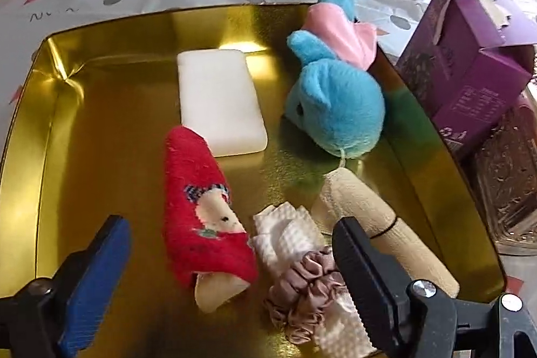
**Question:** Would the red sock be too wide to fit between fingers spread 80 mm apart? Return a boolean.
**Answer:** false

**Question:** Which direction, right or left, gets the purple box at (464, 67) over to the white sponge?
**Answer:** left

**Question:** Is the mauve scrunchie to the left or right of the purple box at (464, 67) in the image?
**Answer:** left

**Question:** Which way across the photo must the white sponge be dragged so that it reaches the beige roll? Answer right or left.
**Answer:** right

